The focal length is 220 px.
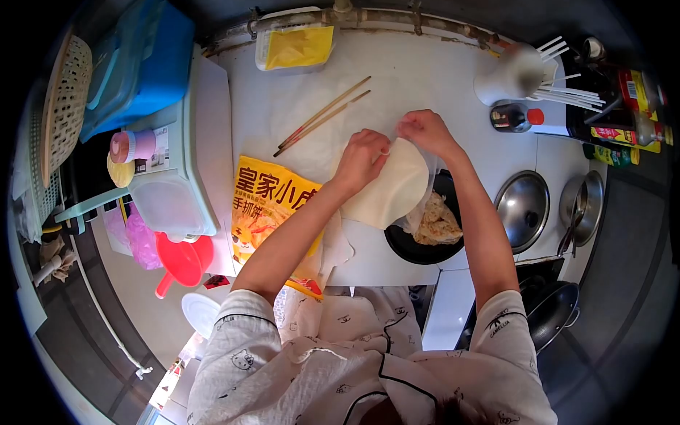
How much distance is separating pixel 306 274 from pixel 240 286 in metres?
0.219

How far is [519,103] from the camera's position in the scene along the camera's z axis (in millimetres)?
294

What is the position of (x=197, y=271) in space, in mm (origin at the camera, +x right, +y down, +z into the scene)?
(-379, 156, 488)

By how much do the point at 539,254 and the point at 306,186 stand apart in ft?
2.342

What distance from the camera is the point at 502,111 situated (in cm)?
32.3

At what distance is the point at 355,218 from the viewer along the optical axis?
46.8 cm

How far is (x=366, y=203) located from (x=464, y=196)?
212mm

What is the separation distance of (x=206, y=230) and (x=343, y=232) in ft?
0.939

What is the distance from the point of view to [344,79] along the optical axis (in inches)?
15.16

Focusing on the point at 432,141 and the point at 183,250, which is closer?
the point at 432,141

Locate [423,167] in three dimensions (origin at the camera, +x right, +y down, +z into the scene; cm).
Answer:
(15.8, -8.6, 39.6)

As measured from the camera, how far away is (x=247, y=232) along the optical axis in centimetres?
43.1

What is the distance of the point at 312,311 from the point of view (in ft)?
1.426

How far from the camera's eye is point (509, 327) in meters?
0.173

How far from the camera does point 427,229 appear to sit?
455mm

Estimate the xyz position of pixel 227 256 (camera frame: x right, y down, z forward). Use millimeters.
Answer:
(-305, 119, 541)

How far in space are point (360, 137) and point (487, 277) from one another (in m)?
0.287

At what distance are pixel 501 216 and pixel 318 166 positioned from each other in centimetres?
45.3

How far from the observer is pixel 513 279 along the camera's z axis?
0.725 ft
